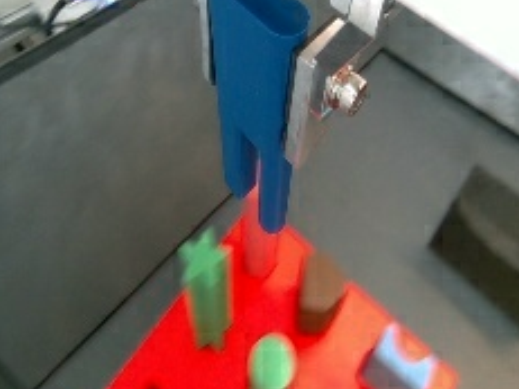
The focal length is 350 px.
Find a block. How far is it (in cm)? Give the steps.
Location: (322, 286)
Edge pixels: (298, 291), (343, 296)
Size in pixels = √((343 − 298)² + (296 − 291)²) = 45 px
True size ≈ 3.7 cm
Depth = focal length × true size / size in pixels = 350 × 3.7 / 45 = 28.8 cm
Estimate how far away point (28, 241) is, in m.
0.34
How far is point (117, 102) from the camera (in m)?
0.39
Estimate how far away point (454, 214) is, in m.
0.38
